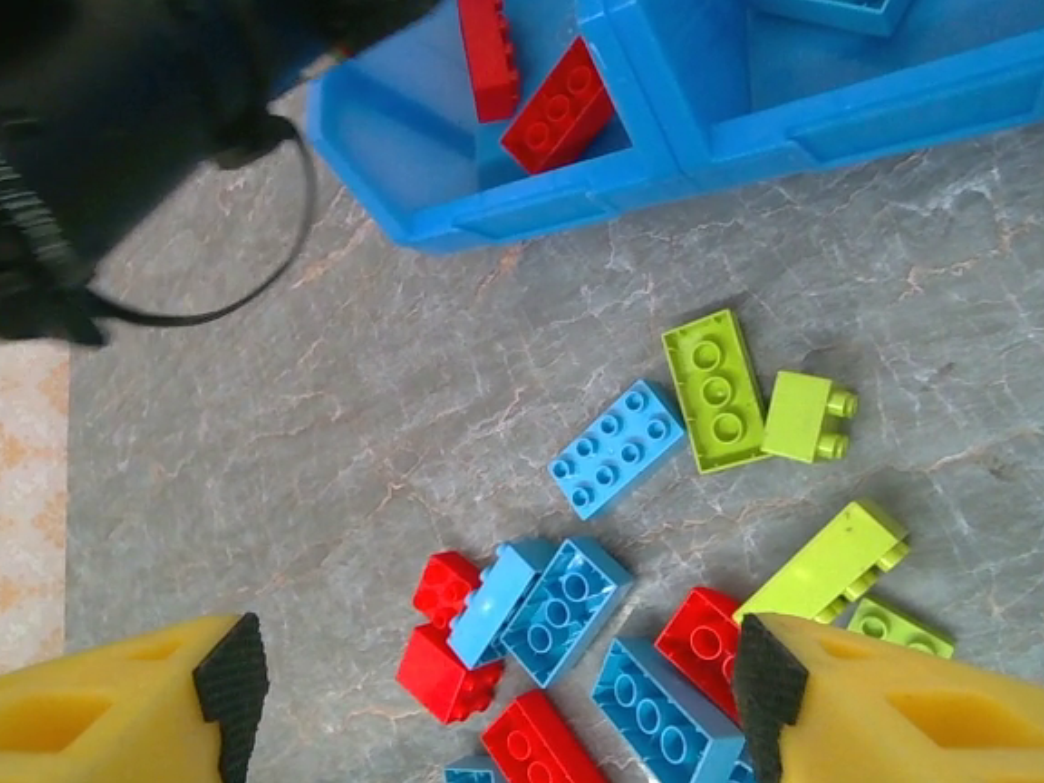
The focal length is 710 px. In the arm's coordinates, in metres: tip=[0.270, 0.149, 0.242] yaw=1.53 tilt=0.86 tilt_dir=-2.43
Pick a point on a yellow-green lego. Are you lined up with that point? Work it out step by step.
Yellow-green lego: pixel (860, 546)
Going straight down, the gripper lands at: (846, 535)
Offset right in the image ~ 0.004 m
Offset up in the image ~ -0.004 m
Image right, in the arm's axes = (cos(yaw), sin(yaw)) = (cos(1.53), sin(1.53)) = (0.041, 0.999)
Image up, in the arm's axes = (-sin(yaw), cos(yaw)) = (-0.999, 0.041)
Move = offset right * image right + offset up * image up = 0.004 * (0.041, 0.999) + (-0.004) * (-0.999, 0.041) = (0.004, 0.004) m
Goal = tip + move = (0.270, 0.149) + (0.004, 0.004) = (0.274, 0.153) m
Distance to move = sqrt(0.004**2 + 0.004**2) = 0.006 m
Lined up (within 0.02 m)? 0.006 < 0.02, so yes
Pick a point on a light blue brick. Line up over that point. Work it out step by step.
Light blue brick: pixel (687, 742)
Going straight down, the gripper lands at: (846, 535)
Offset right in the image ~ -0.057 m
Offset up in the image ~ -0.078 m
Image right, in the arm's axes = (cos(yaw), sin(yaw)) = (cos(1.53), sin(1.53)) = (0.041, 0.999)
Image up, in the arm's axes = (-sin(yaw), cos(yaw)) = (-0.999, 0.041)
Move = offset right * image right + offset up * image up = -0.057 * (0.041, 0.999) + (-0.078) * (-0.999, 0.041) = (0.076, -0.060) m
Goal = tip + move = (0.270, 0.149) + (0.076, -0.060) = (0.346, 0.089) m
Distance to move = sqrt(0.076**2 + (-0.060)**2) = 0.097 m
Lined up before moving (within 0.02 m)? 0.097 >= 0.02, so no
